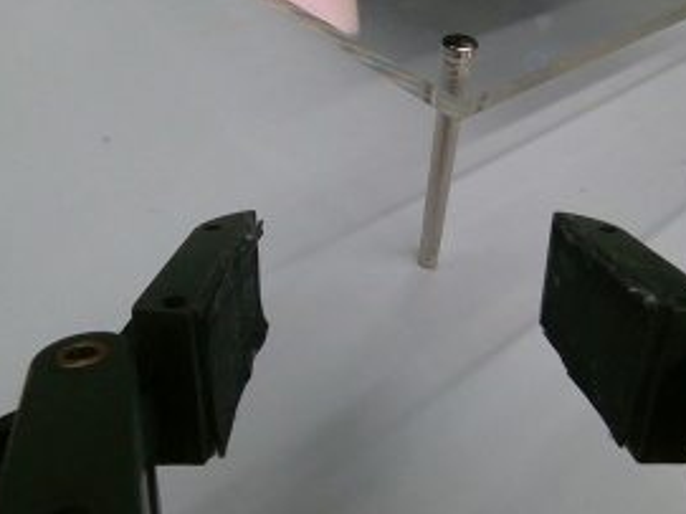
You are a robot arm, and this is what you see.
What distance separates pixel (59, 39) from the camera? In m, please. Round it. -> about 0.21 m
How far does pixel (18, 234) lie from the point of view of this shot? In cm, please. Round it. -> about 16 cm
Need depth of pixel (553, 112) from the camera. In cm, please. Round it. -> about 22 cm
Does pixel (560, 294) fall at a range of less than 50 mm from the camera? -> no
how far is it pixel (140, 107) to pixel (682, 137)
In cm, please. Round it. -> about 21 cm
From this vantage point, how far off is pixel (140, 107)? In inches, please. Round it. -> about 8 in
